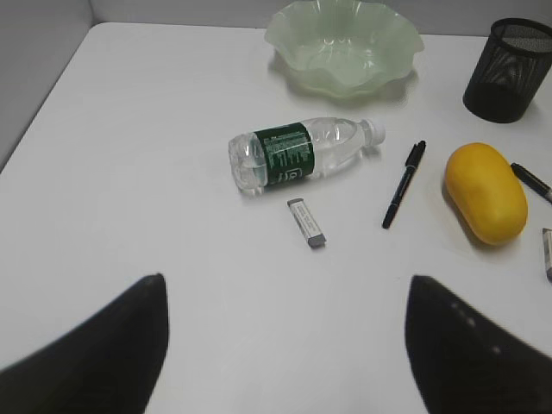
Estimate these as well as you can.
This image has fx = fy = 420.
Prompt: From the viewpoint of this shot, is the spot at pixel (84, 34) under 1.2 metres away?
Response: Yes

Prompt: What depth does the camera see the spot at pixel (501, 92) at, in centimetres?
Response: 52.2 centimetres

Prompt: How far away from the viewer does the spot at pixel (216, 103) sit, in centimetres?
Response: 55.6 centimetres

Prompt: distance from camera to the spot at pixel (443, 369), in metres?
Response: 0.095 metres

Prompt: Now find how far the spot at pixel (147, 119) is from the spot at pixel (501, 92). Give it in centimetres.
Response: 43.6 centimetres

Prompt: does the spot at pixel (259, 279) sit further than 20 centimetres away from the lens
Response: Yes

